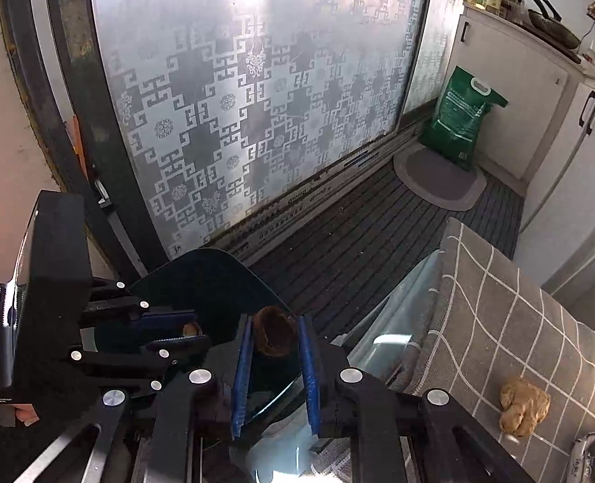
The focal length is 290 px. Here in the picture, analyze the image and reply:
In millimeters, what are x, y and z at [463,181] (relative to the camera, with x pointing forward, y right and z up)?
(1051, 705, 253)

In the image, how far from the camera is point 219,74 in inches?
13.65

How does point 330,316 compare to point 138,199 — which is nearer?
point 138,199

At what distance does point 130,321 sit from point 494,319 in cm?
26.3

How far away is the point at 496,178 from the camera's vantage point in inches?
44.13

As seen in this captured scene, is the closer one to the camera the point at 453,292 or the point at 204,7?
the point at 453,292

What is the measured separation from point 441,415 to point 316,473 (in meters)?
0.074

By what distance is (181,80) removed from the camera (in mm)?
309

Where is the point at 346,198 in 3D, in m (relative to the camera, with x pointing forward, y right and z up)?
(0.899, 0.156, 0.138)

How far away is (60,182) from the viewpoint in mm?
227

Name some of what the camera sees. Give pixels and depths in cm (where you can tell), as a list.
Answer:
- crumpled brown scrap [524,407]
- grey checked cushion [509,314]: 16.1 cm

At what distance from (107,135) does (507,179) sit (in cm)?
149.7

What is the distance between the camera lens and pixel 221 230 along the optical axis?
1.897ft

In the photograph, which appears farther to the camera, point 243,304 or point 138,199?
point 243,304

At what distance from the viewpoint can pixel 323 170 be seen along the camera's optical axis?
2.476ft

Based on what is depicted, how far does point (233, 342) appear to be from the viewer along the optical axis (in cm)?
9.7

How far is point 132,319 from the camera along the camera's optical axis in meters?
0.183

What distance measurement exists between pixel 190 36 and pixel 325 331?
0.608 m
